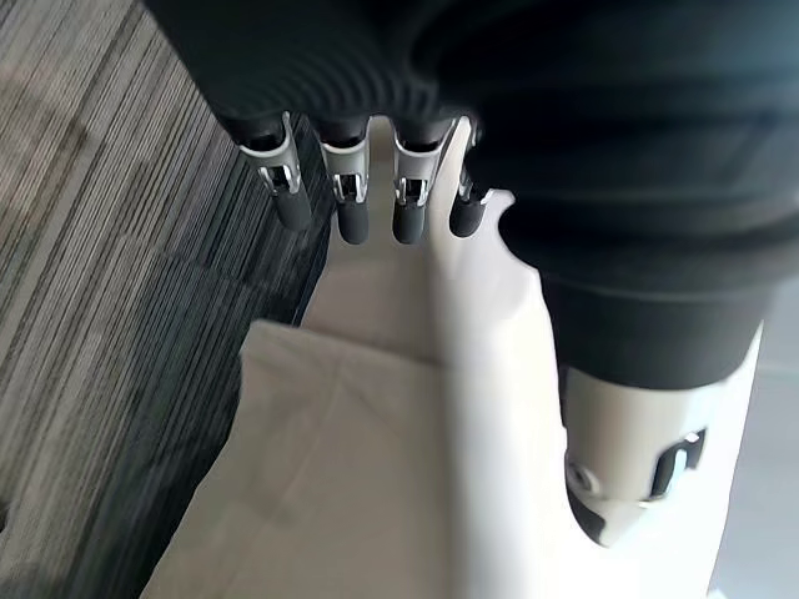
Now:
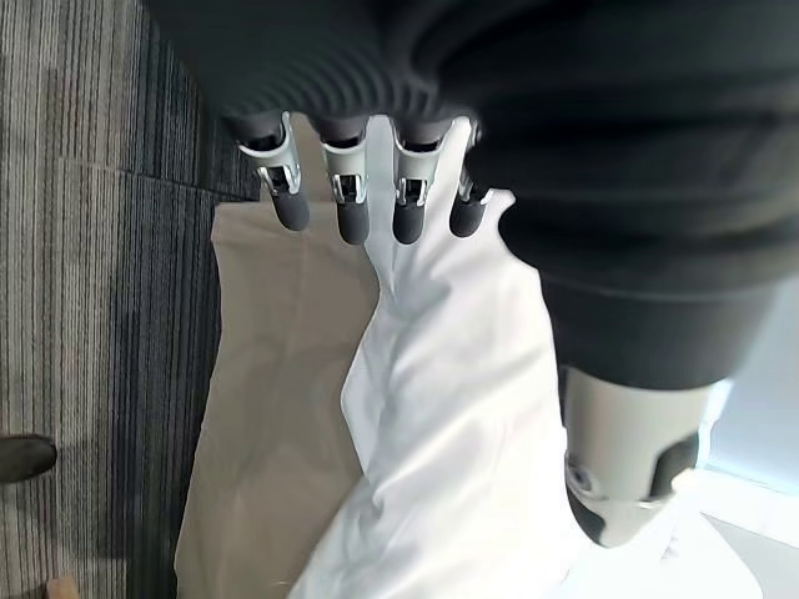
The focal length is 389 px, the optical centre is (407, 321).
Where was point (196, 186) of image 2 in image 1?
[240, 280]
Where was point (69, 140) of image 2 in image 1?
[137, 222]
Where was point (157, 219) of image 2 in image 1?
[193, 303]
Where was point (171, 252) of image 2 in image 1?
[195, 337]
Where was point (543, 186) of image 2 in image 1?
on the gripper
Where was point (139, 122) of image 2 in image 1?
[206, 219]
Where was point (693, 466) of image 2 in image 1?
on the gripper
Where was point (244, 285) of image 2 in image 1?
[260, 394]
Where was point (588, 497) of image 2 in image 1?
on the gripper
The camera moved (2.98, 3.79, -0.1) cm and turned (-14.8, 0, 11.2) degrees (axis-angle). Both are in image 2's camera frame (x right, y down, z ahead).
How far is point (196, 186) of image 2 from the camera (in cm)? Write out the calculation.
Match in image 1: (240, 280)
Lens distortion: small
With the camera's turn undone = (240, 280) rotated by (14.8, 0, -11.2) degrees = (216, 210)
Disparity in y = 210 - 186 = 24 px
Pixels from centre = 210 - 321 = -111 px
Depth = (focal length * move down - pixels from centre * move ahead) / disparity = (389 * 3.79 - (-111) * (-0.1)) / 24 = (1474.31 - 11.1) / 24 = 1463.21 / 24 = 61.0 cm
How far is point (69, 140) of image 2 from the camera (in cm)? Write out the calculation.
Match in image 1: (137, 222)
Lens distortion: small
With the camera's turn undone = (137, 222) rotated by (14.8, 0, -11.2) degrees = (88, 168)
Disparity in y = 168 - 140 = 28 px
Pixels from centre = 168 - 321 = -153 px
Depth = (focal length * move down - pixels from centre * move ahead) / disparity = (389 * 3.79 - (-153) * (-0.1)) / 28 = (1474.31 - 15.3) / 28 = 1459.01 / 28 = 52.1 cm
